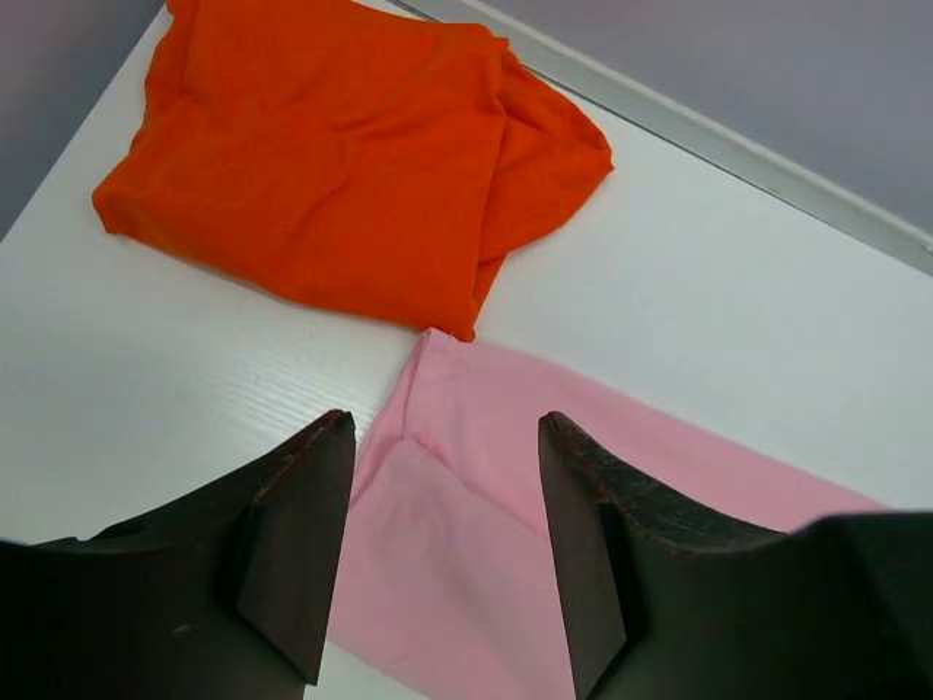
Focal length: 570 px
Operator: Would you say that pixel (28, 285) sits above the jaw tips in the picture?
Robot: Yes.
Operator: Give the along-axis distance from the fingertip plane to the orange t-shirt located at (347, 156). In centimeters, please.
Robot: Roughly 23.1 cm ahead of the tips.
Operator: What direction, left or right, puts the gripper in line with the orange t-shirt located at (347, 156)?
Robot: The answer is left.
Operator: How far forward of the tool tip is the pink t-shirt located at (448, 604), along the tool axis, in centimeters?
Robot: Approximately 1.6 cm.
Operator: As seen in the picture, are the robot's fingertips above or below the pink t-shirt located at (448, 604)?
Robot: In the picture, the robot's fingertips are above the pink t-shirt located at (448, 604).
